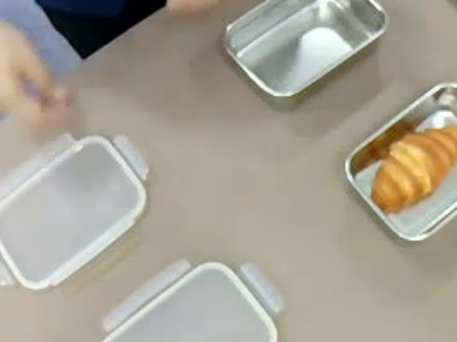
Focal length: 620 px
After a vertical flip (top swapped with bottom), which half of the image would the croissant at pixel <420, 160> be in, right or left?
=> right
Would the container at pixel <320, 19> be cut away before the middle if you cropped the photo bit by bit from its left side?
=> no
